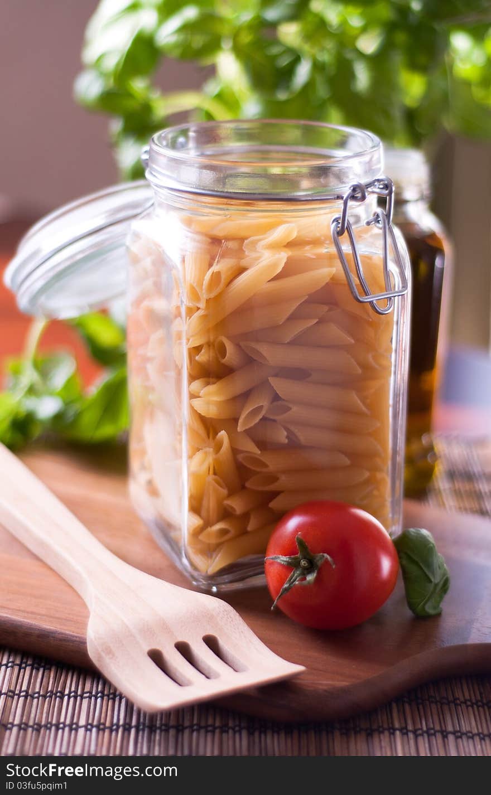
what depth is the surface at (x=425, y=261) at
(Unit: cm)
63.3 cm

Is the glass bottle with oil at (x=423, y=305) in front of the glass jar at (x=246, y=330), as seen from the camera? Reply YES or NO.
NO

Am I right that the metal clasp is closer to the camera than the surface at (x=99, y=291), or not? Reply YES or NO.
YES

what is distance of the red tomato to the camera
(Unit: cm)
50.4 cm

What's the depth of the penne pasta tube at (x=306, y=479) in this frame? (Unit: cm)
54.6 cm

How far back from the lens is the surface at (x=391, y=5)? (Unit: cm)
65.4 cm

